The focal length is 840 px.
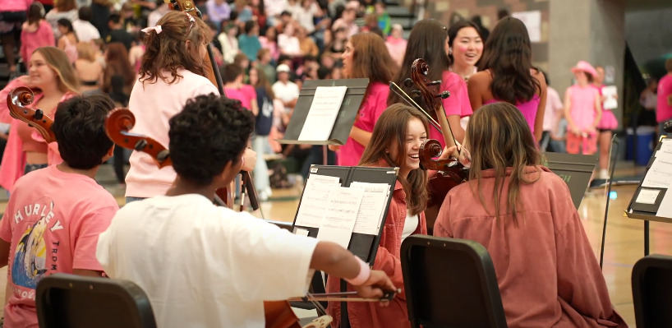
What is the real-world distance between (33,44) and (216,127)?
341 inches

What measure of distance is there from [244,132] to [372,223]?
72cm

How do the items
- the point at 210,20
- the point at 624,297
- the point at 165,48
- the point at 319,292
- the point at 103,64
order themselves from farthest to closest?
the point at 210,20
the point at 103,64
the point at 624,297
the point at 319,292
the point at 165,48

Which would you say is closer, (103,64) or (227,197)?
(227,197)

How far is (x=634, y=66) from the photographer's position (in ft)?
47.4

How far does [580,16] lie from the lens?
535 inches

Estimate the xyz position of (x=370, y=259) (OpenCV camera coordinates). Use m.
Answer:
(0.11, 0.30, 2.66)

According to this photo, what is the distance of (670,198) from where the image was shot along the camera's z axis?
10.7ft

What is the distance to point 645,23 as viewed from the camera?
14430mm

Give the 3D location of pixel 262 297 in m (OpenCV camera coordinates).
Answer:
(-0.18, 0.32, 2.01)

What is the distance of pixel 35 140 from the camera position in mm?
4734

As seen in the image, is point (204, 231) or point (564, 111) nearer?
point (204, 231)

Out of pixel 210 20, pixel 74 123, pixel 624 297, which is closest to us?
pixel 74 123

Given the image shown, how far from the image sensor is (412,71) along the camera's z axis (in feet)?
12.3

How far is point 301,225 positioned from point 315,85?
1.66 metres

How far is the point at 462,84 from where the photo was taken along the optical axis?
443cm

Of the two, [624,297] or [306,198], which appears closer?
[306,198]

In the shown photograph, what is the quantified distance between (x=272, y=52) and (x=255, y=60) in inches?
27.0

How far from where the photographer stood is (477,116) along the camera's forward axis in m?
2.95

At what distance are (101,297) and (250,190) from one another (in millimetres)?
1811

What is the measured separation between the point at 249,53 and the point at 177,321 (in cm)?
1118

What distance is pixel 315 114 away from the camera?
4.27m

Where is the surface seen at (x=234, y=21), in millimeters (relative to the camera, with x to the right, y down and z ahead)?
(-1602, -2244, 13281)
